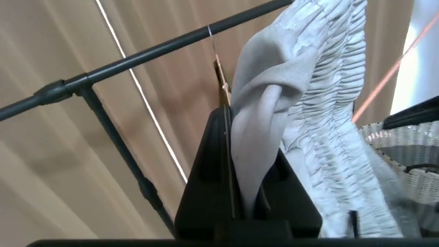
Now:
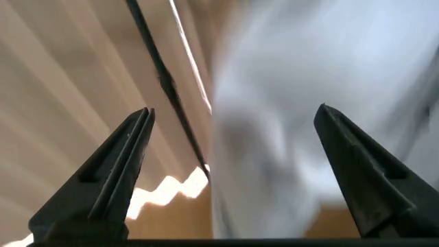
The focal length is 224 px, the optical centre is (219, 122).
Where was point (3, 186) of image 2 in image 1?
out of view
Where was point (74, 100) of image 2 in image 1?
[49, 204]
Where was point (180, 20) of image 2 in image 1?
[156, 119]
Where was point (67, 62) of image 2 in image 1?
[45, 169]
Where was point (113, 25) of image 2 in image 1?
[93, 131]
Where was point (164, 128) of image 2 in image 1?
[146, 216]
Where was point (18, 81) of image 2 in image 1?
out of view
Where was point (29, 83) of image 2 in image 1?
[0, 196]
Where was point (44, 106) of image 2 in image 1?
[15, 216]
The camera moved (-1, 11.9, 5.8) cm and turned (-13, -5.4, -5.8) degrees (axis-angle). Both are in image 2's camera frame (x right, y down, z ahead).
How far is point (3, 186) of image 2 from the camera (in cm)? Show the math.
Same point in image 1: out of view, so can't triangulate
Estimated depth ~ 87.7 cm
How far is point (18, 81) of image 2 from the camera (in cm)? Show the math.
Same point in image 1: out of view, so can't triangulate
Estimated depth ~ 66.2 cm
